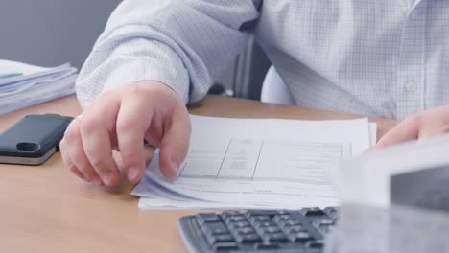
measured depth of the printed document seen at (257, 165):
86.4 cm
